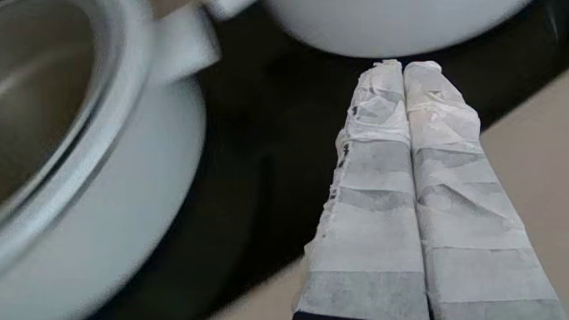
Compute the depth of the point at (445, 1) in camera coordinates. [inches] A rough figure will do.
That's 17 in.
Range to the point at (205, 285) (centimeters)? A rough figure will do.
About 45 cm from the camera.
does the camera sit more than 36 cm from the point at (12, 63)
Yep
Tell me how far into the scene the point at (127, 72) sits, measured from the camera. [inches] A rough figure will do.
Approximately 17 in.
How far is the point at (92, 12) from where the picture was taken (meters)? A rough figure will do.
0.49 m, roughly.
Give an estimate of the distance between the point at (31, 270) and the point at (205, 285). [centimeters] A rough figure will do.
Roughly 12 cm in a straight line.
